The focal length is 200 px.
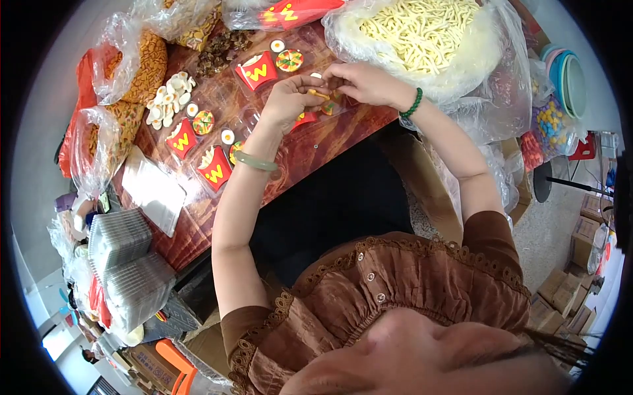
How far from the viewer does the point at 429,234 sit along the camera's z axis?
110.7cm

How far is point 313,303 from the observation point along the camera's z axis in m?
0.243

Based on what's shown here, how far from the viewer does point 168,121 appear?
1.240 feet

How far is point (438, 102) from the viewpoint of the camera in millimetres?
306

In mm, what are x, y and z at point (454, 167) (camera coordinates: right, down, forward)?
(227, -58, 288)

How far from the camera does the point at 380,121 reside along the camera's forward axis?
0.376 metres

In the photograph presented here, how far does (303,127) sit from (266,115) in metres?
0.131

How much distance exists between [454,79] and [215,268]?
56.8 cm

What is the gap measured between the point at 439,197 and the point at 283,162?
532 mm

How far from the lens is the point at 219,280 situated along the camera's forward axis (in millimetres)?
271

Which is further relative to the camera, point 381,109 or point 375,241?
point 381,109

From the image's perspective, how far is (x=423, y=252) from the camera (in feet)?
0.833

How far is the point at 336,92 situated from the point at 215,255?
0.355m

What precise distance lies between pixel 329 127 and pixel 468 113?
333mm

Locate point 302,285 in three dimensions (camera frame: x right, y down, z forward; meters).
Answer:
(-0.027, 0.120, 0.270)

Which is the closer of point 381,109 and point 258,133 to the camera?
point 258,133

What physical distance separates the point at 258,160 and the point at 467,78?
0.427m

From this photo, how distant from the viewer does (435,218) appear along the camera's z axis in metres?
0.775

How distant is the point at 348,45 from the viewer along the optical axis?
0.296 metres

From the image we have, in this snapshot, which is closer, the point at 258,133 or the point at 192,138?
the point at 258,133

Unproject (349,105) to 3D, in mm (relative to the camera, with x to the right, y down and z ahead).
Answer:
(55, -189, 359)
